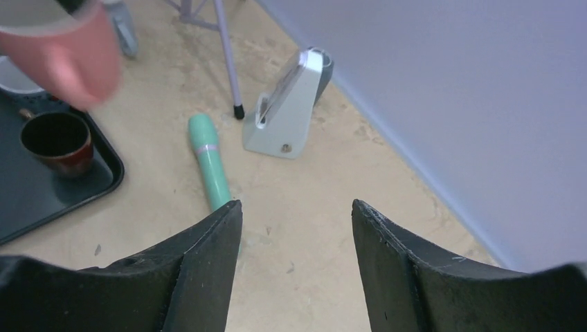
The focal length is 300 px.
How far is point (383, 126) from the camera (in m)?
0.699
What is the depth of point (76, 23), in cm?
22.1
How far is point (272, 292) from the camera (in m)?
0.449
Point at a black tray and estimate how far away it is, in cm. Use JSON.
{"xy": [39, 196], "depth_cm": 39.7}
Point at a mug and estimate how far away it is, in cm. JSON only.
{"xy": [61, 50], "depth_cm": 21.9}
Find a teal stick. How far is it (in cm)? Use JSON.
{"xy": [201, 126], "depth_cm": 48.4}
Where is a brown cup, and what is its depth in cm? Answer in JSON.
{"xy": [55, 136], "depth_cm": 38.8}
